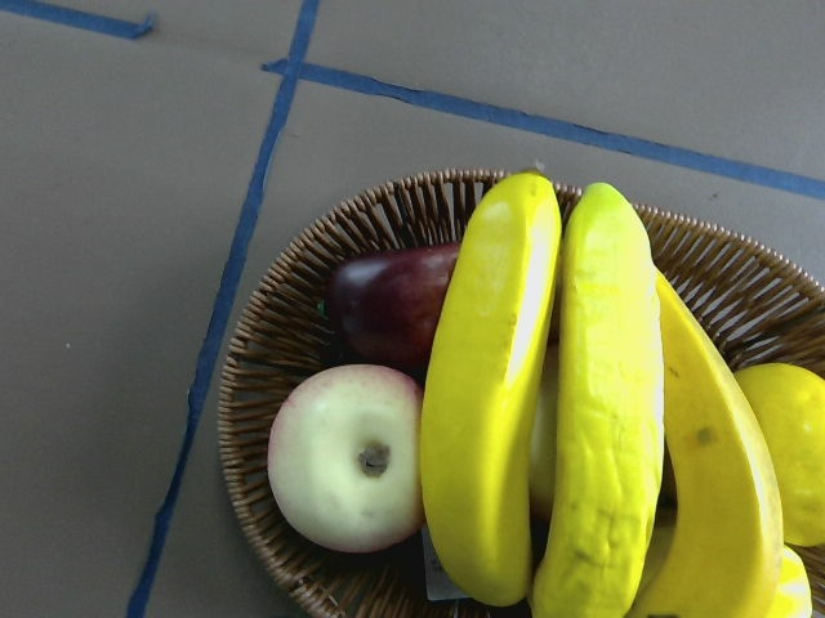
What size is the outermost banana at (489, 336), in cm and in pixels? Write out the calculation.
Real span ≈ 16.5 cm
Edge pixels: (468, 593), (503, 179)
Span in pixels = √((503 − 468)² + (593 − 179)²) = 415 px
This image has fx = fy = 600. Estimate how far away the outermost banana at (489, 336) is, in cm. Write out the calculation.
Depth = focal length × real span ÷ span in pixels = 600 × 16.5 ÷ 415 = 23.9 cm
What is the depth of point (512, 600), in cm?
23.6
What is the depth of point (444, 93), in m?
0.33
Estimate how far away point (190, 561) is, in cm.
31.7
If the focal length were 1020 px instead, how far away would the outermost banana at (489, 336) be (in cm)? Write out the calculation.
Depth = focal length × real span ÷ span in pixels = 1020 × 16.5 ÷ 415 = 40.6 cm
